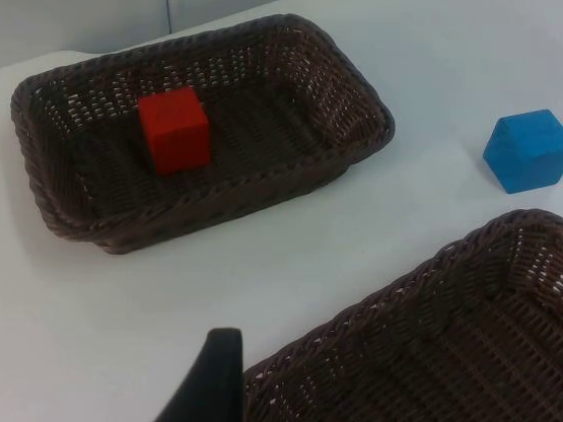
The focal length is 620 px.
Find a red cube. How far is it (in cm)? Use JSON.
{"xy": [171, 116], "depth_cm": 51.6}
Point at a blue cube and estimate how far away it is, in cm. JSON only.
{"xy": [523, 152], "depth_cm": 52.4}
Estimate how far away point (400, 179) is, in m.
0.57
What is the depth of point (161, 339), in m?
0.47
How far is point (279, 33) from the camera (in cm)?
60.3
